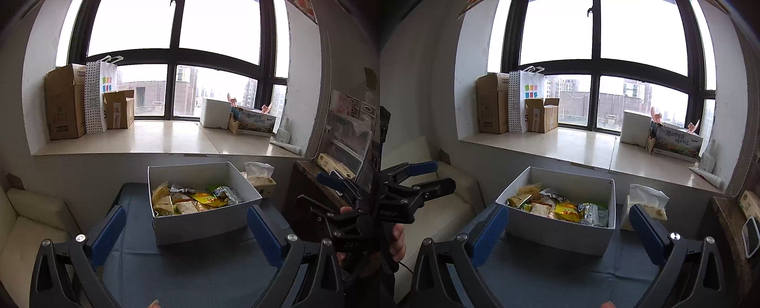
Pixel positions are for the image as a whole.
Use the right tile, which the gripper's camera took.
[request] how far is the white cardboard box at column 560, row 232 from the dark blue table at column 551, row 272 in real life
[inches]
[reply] Roughly 4.4in.
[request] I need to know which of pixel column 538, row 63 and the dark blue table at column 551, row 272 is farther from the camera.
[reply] Pixel column 538, row 63.
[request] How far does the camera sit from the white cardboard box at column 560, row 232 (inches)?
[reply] Roughly 12.0in.
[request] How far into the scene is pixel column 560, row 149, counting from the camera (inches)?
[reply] Roughly 25.2in.
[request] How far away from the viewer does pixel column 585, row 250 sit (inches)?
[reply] Roughly 12.6in.
